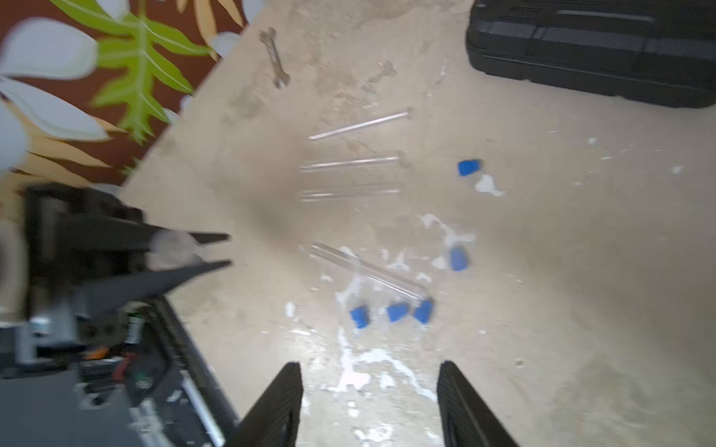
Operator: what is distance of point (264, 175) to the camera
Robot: 16.8 inches
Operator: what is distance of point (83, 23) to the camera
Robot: 17.6 inches
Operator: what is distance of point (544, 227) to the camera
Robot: 10.7 inches
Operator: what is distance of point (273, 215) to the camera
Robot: 15.7 inches
